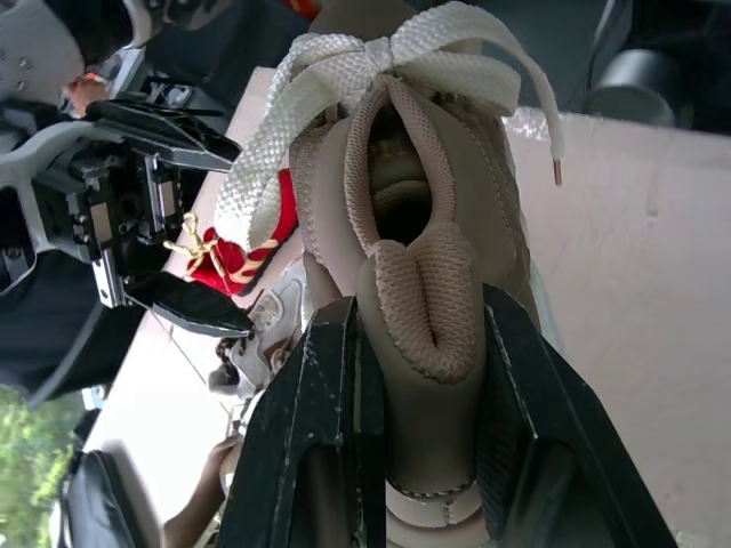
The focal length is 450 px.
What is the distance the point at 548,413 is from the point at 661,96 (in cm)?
44.3

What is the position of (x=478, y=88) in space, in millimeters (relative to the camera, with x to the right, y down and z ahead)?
(27, -47, 116)

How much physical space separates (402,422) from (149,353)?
640 mm

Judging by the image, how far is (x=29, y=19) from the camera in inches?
8.23

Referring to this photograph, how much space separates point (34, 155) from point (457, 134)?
179 mm

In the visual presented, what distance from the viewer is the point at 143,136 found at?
0.187 m

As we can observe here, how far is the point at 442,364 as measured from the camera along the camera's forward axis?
64mm

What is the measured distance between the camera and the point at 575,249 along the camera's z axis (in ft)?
0.994

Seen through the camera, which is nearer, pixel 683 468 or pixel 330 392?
pixel 330 392

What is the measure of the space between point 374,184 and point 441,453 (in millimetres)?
59

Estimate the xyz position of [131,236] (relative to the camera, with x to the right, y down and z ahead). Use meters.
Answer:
(-0.114, -0.016, 0.210)

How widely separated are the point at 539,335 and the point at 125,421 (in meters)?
0.678

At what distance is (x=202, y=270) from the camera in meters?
0.467

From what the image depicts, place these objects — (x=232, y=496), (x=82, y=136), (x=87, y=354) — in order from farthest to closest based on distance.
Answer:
(x=87, y=354), (x=82, y=136), (x=232, y=496)

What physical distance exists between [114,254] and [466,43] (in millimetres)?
175

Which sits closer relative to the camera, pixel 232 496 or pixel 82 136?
pixel 232 496

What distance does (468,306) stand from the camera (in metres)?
0.069

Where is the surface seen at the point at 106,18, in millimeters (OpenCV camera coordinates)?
(-142, -133, 236)

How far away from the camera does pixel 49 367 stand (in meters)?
0.748

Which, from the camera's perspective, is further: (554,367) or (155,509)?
(155,509)

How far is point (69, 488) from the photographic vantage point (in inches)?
22.98

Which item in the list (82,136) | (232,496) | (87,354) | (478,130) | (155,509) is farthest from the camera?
(87,354)

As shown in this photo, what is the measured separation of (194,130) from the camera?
0.182 meters
